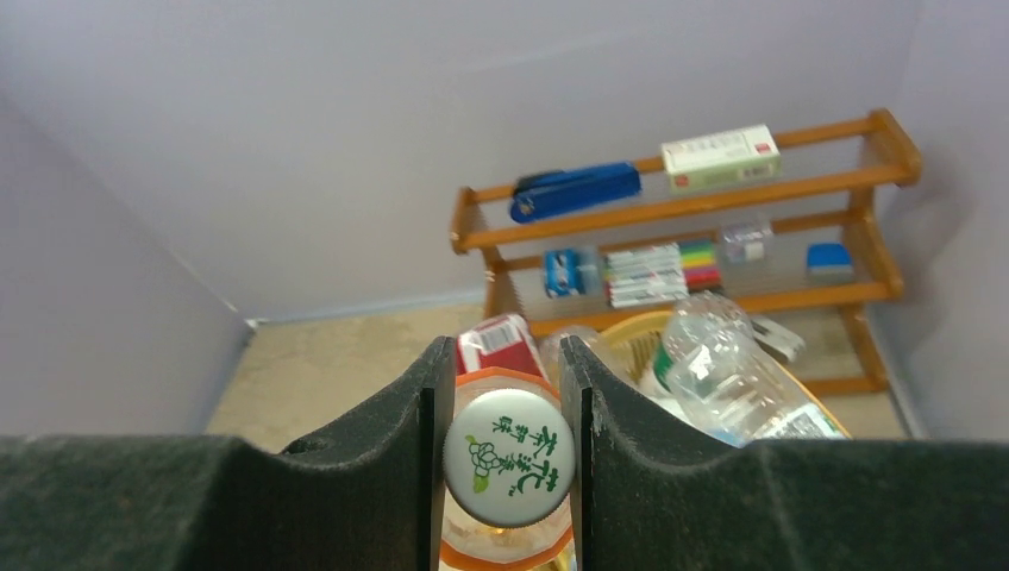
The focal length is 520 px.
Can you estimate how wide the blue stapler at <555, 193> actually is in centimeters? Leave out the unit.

4.7

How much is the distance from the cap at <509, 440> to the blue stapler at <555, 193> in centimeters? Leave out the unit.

51.2

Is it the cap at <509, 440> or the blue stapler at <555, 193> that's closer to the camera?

cap

